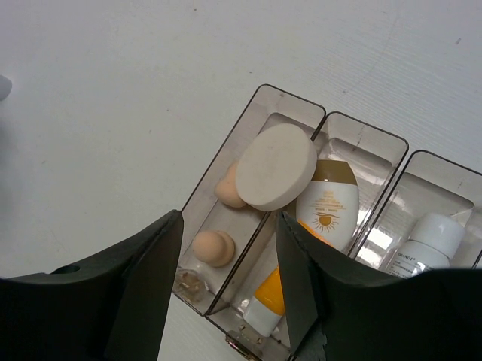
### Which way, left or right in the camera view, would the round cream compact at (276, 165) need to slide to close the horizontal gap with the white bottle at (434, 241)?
Right.

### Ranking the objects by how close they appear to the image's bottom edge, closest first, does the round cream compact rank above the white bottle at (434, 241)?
No.

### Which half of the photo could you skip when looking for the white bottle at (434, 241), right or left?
Left.

